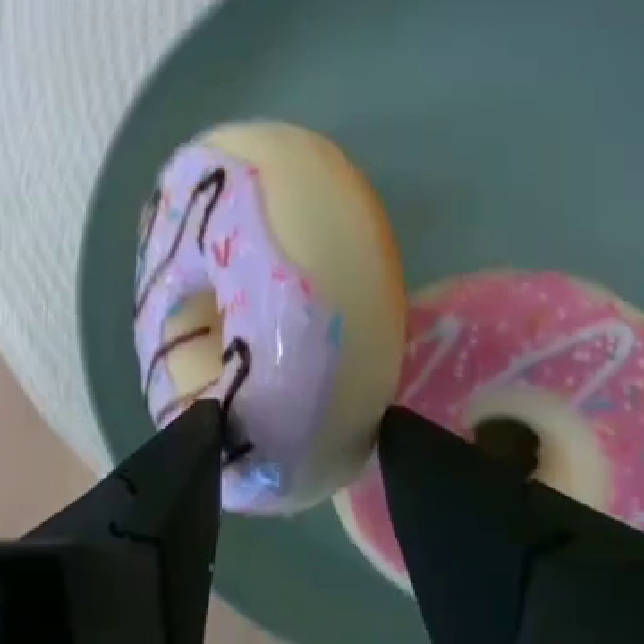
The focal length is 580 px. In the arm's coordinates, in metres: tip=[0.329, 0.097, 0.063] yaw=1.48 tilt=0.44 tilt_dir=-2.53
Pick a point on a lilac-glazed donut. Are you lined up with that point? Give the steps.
Lilac-glazed donut: pixel (269, 267)
Where the gripper would land: (308, 427)
Offset right in the image ≈ -0.005 m
Offset up in the image ≈ 0.030 m
Image right, in the arm's axes = (cos(yaw), sin(yaw)) = (cos(1.48), sin(1.48)) = (0.091, 0.996)
Image up, in the arm's axes = (-sin(yaw), cos(yaw)) = (-0.996, 0.091)
Move = offset right × image right + offset up × image up = -0.005 × (0.091, 0.996) + 0.030 × (-0.996, 0.091) = (-0.030, -0.002) m
Goal = tip + move = (0.329, 0.097) + (-0.030, -0.002) = (0.299, 0.095) m
Length of the move = √((-0.030)² + (-0.002)²) = 0.030 m
Lined up (within 0.02 m)? 0.030 ≥ 0.02, so no
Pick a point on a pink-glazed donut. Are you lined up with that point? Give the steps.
Pink-glazed donut: pixel (533, 351)
Where the gripper would land: (308, 427)
Offset right in the image ≈ 0.043 m
Offset up in the image ≈ 0.014 m
Image right, in the arm's axes = (cos(yaw), sin(yaw)) = (cos(1.48), sin(1.48)) = (0.091, 0.996)
Image up, in the arm's axes = (-sin(yaw), cos(yaw)) = (-0.996, 0.091)
Move = offset right × image right + offset up × image up = 0.043 × (0.091, 0.996) + 0.014 × (-0.996, 0.091) = (-0.010, 0.044) m
Goal = tip + move = (0.329, 0.097) + (-0.010, 0.044) = (0.319, 0.141) m
Length of the move = √((-0.010)² + 0.044²) = 0.045 m
Lined up (within 0.02 m)? 0.045 ≥ 0.02, so no
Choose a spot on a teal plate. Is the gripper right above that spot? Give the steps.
Teal plate: pixel (582, 135)
Where the gripper would land: (308, 427)
Offset right in the image ≈ 0.057 m
Offset up in the image ≈ 0.064 m
Image right, in the arm's axes = (cos(yaw), sin(yaw)) = (cos(1.48), sin(1.48)) = (0.091, 0.996)
Image up, in the arm's axes = (-sin(yaw), cos(yaw)) = (-0.996, 0.091)
Move = offset right × image right + offset up × image up = 0.057 × (0.091, 0.996) + 0.064 × (-0.996, 0.091) = (-0.059, 0.063) m
Goal = tip + move = (0.329, 0.097) + (-0.059, 0.063) = (0.270, 0.160) m
Length of the move = √((-0.059)² + 0.063²) = 0.086 m
Lined up (within 0.02 m)? 0.086 ≥ 0.02, so no
